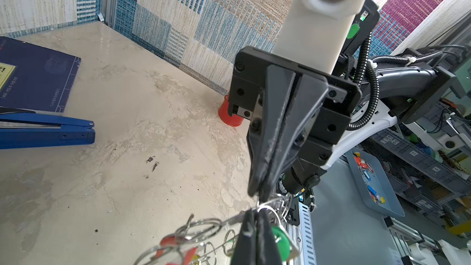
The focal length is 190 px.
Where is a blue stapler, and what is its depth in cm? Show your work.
Pixel: (45, 130)
Edge pixels: (46, 114), (48, 146)
Apparent size = sqrt((48 - 46)^2 + (146 - 114)^2) = 32 px
Real size ≈ 5.4 cm
Distance = focal length * real size / apparent size = 190 * 5.4 / 32 = 32.1 cm
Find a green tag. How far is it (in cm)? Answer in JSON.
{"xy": [280, 241], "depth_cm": 7.3}
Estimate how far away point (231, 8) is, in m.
0.616
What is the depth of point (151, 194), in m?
0.363
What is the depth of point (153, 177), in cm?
38.7
